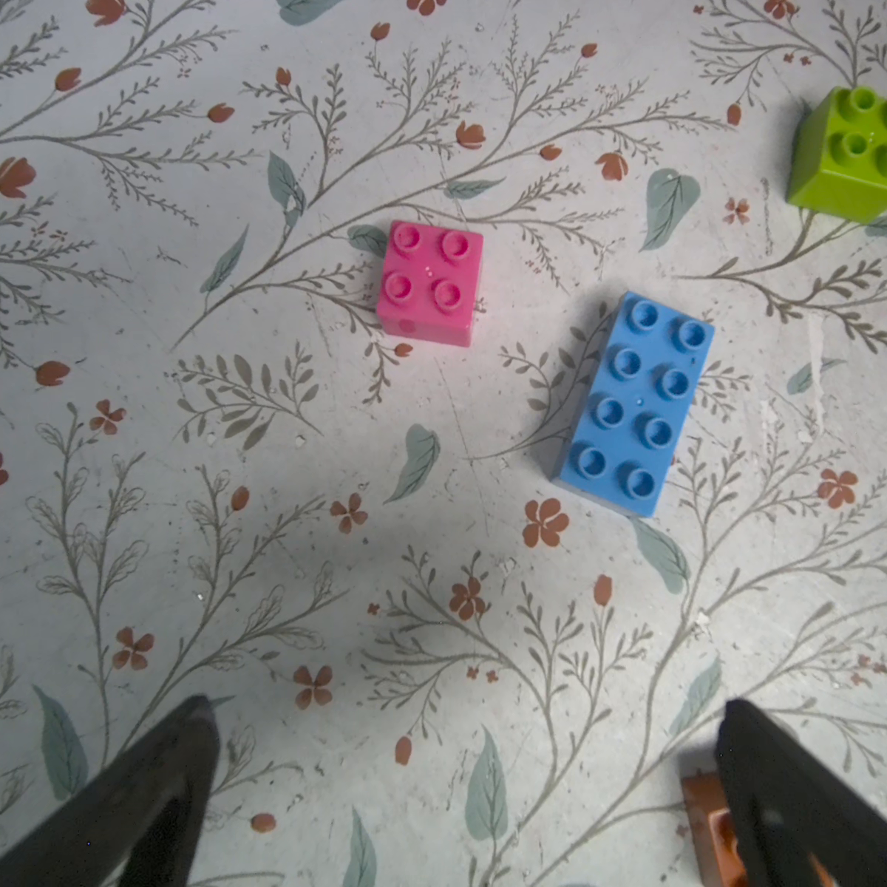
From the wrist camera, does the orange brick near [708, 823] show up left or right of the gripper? right
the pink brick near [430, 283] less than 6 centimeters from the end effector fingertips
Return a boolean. false
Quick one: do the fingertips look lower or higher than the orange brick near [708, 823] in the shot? higher
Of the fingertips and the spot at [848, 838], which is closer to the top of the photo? the fingertips
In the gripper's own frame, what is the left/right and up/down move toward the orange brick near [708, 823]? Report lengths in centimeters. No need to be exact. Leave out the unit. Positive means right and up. 7, -7
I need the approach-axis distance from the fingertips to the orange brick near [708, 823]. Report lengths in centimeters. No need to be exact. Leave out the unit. 2
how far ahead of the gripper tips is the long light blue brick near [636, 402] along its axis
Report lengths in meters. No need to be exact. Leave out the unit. 0.09
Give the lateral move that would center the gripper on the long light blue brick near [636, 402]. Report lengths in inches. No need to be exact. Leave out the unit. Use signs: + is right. 2
